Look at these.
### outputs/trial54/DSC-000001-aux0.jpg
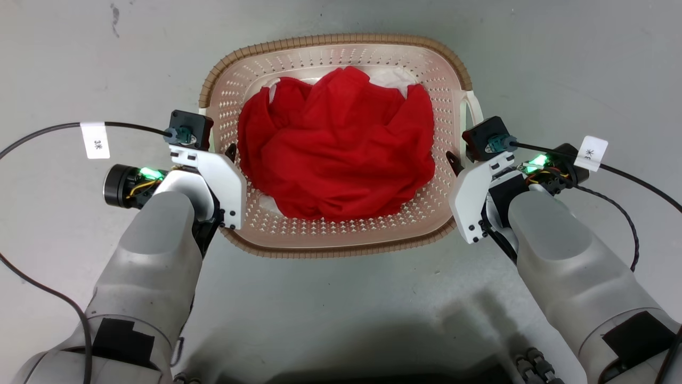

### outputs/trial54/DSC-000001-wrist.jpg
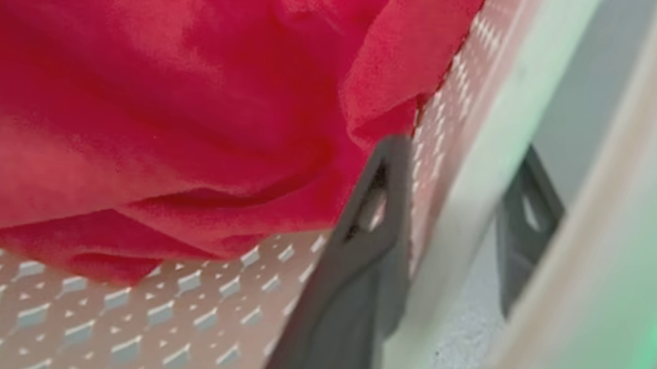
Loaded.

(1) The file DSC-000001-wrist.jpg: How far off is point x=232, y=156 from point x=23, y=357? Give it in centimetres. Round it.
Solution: 7 cm
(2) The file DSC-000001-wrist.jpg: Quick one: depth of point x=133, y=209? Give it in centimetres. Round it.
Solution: 18 cm
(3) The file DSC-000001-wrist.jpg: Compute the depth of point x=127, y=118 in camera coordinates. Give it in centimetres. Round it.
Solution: 18 cm
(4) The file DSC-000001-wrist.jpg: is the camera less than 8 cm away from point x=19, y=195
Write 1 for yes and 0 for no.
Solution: 0
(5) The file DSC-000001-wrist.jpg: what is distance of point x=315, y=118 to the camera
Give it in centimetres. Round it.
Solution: 18 cm
